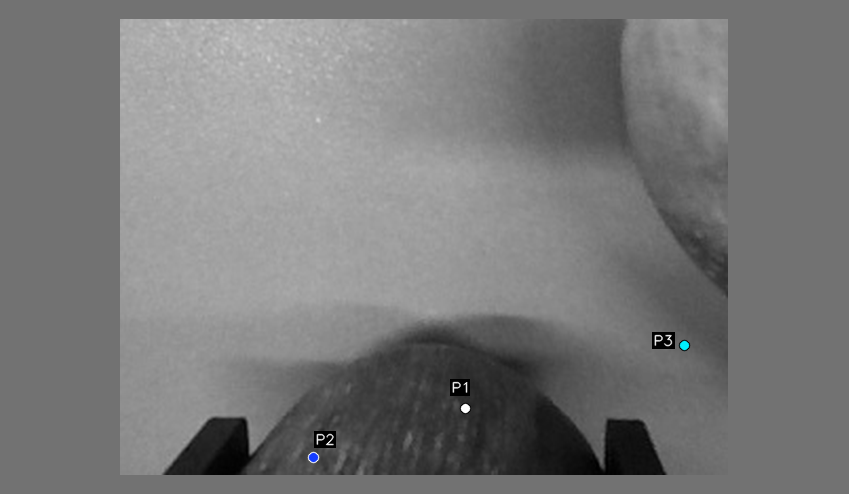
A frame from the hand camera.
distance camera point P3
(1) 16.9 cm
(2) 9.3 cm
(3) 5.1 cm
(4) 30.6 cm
1
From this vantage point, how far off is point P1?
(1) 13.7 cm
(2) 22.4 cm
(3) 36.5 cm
1
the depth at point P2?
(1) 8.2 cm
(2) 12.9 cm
2
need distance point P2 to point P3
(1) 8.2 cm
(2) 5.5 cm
1
